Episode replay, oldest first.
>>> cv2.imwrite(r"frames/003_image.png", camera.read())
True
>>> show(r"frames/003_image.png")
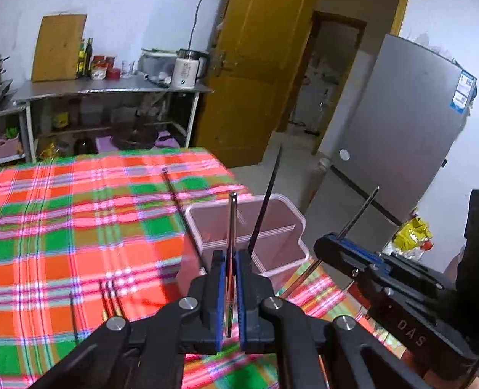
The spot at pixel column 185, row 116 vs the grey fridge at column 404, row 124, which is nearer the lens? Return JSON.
{"result": "grey fridge at column 404, row 124"}
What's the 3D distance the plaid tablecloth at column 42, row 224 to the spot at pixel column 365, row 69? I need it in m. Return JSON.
{"result_m": 3.078}
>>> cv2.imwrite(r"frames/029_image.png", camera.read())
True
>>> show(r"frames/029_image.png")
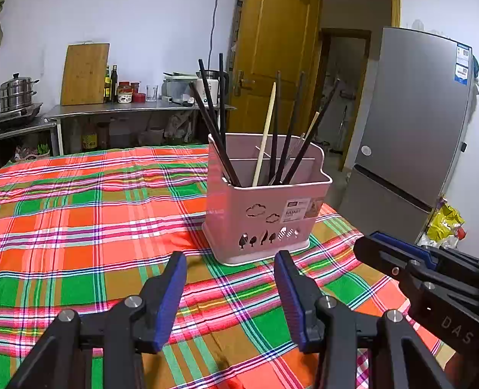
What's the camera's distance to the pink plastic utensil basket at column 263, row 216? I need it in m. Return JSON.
{"result_m": 0.266}
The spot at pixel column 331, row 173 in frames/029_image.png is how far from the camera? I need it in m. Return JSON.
{"result_m": 2.876}
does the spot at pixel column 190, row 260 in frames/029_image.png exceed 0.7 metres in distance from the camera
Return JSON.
{"result": false}
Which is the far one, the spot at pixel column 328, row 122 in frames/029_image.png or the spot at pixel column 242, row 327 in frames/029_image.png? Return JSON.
{"result": "spot at pixel column 328, row 122 in frames/029_image.png"}
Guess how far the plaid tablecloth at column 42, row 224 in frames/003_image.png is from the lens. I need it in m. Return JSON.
{"result_m": 0.302}
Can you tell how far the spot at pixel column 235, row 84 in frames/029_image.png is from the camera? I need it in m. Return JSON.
{"result_m": 1.504}
